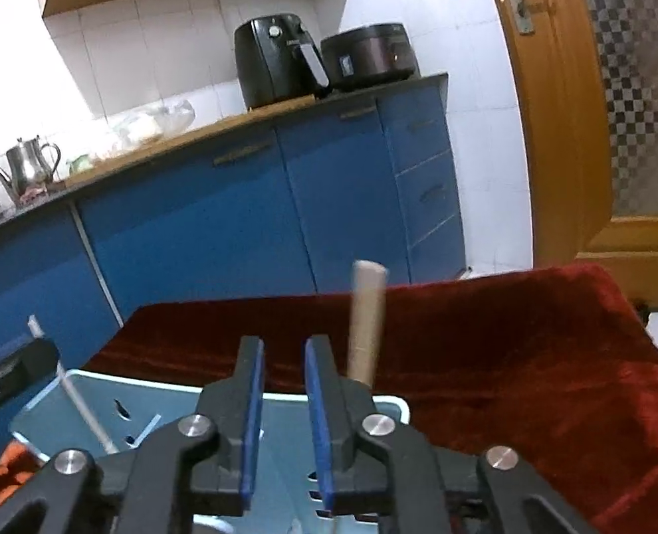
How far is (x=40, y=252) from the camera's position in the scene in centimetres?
56.2

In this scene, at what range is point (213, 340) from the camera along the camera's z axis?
419 mm

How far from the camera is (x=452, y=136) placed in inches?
55.33

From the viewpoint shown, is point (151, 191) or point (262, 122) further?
point (262, 122)

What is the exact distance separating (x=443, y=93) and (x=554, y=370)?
131.4 cm

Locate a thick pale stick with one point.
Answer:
[365,325]

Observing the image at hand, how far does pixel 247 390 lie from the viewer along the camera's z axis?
9.0 centimetres

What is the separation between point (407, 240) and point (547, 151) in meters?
0.524

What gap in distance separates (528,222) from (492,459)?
4.874 feet

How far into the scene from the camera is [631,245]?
97.9 centimetres

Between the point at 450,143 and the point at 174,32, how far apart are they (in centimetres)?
105.0

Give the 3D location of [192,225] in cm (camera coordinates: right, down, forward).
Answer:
(-26.7, -8.1, 76.5)

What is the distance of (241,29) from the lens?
41.60 inches

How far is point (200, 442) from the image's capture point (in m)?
0.071

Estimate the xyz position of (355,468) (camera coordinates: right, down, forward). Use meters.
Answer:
(0.006, 0.040, 0.074)

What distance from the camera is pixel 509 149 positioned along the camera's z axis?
4.209 ft

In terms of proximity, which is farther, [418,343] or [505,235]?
[505,235]

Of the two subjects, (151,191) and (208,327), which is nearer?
(208,327)
